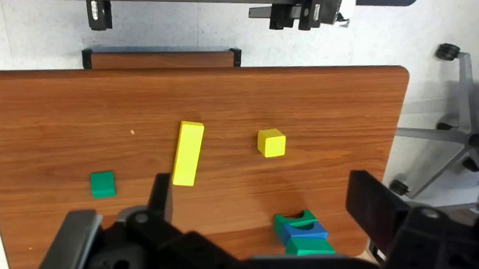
If tape were laid horizontally from the left edge of the picture, which would it reach using less tape, the green wedge or the yellow rectangular block located at (188, 153)?
The yellow rectangular block.
If a tape measure were stretched from the yellow rectangular block located at (188, 153) to the green wedge, which way would it unroll in the image, left or right?
Right.
